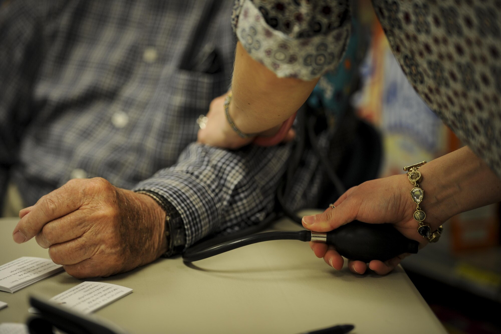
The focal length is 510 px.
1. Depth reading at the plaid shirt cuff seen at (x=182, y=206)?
Its depth is about 0.508 meters.
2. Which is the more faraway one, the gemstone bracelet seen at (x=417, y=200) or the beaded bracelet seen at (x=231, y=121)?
That would be the beaded bracelet.
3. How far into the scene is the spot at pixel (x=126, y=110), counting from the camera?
The depth is 0.768 meters.
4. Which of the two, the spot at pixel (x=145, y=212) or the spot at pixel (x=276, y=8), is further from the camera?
Farther: the spot at pixel (x=145, y=212)
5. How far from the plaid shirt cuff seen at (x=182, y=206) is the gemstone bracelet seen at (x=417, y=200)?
Around 0.224 meters.
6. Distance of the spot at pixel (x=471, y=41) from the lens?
Close to 0.331 meters.
